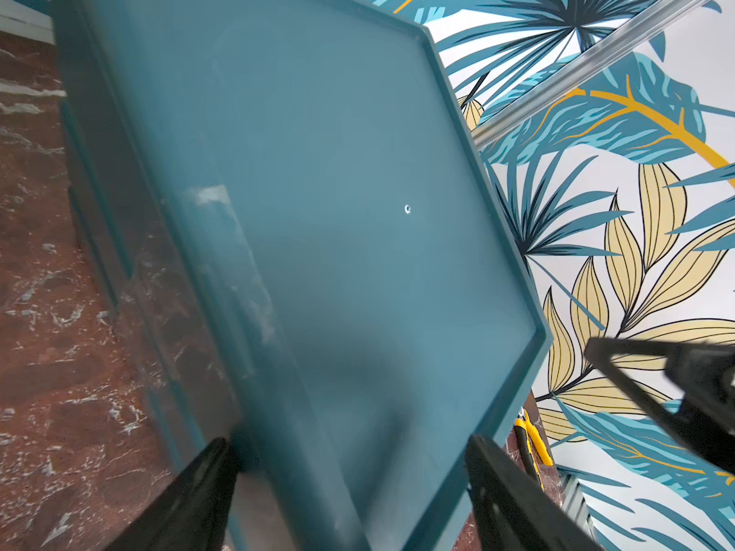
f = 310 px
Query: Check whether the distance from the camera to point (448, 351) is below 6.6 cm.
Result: no
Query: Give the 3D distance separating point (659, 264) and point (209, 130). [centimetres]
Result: 74
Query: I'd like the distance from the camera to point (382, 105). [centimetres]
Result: 15
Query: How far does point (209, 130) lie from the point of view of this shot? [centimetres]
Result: 8
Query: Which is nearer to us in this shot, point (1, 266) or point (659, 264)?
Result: point (1, 266)
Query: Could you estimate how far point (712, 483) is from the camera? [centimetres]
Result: 56
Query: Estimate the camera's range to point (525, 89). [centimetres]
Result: 64
